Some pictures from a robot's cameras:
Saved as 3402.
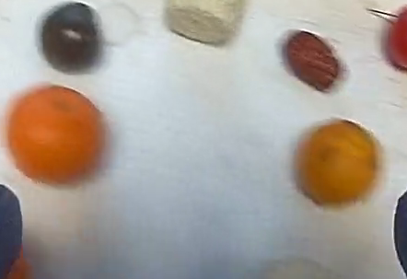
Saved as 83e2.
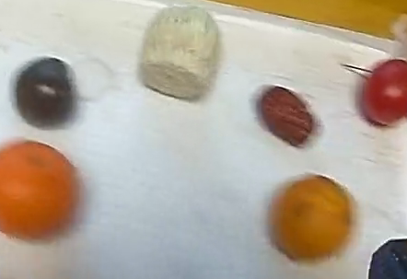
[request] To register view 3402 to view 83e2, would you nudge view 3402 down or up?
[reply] Down
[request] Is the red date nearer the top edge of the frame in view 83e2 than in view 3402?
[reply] No
